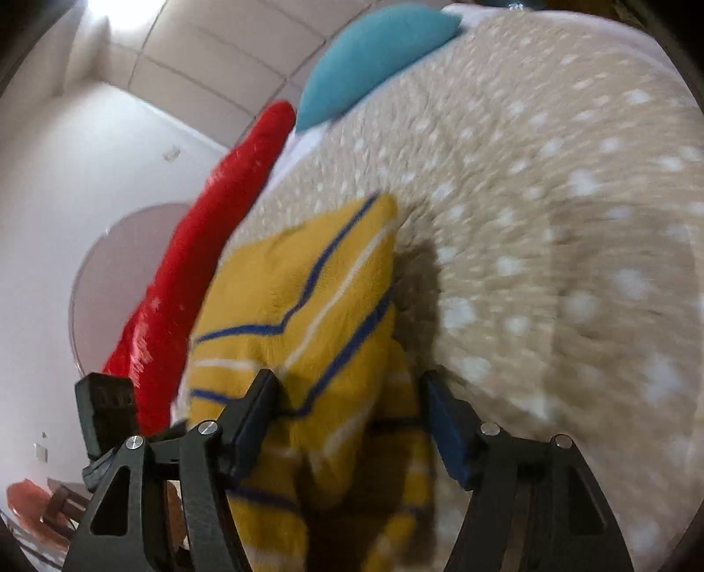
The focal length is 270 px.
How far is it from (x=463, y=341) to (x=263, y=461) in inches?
3.84

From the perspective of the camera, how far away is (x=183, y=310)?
587 mm

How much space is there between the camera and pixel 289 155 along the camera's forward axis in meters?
0.673

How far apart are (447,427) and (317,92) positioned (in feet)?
2.002

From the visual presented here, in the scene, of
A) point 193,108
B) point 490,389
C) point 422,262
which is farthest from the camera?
point 193,108

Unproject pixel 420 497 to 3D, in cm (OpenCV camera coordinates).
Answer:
(3.0, 8.0, 8.6)

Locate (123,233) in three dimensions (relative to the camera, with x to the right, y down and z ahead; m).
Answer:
(-1.356, -0.408, 1.181)

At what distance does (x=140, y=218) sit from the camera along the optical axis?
1.275m

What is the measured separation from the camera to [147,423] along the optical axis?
1.608ft

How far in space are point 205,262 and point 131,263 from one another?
1.054 meters

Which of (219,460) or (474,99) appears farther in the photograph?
(474,99)

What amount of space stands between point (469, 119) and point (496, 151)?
0.187ft

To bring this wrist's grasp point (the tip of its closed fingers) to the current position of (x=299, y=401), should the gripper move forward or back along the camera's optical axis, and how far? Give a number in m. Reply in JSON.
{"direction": "back", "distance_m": 0.022}

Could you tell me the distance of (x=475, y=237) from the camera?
0.124 m

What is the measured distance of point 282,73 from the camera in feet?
4.548

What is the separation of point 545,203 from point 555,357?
7.2cm

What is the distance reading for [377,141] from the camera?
0.847 ft

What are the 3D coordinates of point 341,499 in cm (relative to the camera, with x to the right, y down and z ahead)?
(-0.3, 8.4, 9.2)

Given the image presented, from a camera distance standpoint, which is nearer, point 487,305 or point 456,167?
point 487,305

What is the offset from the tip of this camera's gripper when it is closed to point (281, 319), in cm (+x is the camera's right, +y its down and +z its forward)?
(-3.5, -2.7, 0.7)

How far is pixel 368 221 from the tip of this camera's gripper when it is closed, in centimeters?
7.8

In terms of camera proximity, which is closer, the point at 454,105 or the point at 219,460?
the point at 219,460

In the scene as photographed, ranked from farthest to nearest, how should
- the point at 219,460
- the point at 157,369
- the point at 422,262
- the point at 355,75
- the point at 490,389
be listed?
the point at 157,369 > the point at 355,75 > the point at 422,262 > the point at 490,389 > the point at 219,460

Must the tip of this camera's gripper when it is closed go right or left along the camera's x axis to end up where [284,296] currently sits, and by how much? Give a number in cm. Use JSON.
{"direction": "left", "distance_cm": 3.5}

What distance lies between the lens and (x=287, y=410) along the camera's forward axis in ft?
0.353

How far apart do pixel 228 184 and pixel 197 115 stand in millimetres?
1769

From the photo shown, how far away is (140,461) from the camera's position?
0.171ft
